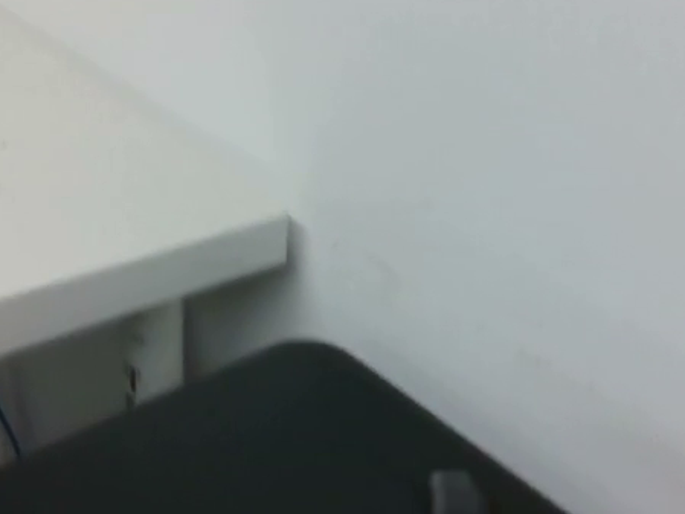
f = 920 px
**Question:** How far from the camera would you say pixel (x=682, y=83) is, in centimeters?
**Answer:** 35.4 cm.

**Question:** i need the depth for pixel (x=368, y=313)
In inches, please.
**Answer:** 20.4 in.

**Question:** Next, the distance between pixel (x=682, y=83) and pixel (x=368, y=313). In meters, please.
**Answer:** 0.219 m.

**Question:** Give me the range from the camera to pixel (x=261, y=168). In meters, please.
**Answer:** 0.563 m.

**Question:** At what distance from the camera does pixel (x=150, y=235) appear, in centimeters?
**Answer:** 50.7 cm.

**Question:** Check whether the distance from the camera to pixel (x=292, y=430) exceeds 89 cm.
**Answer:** No.

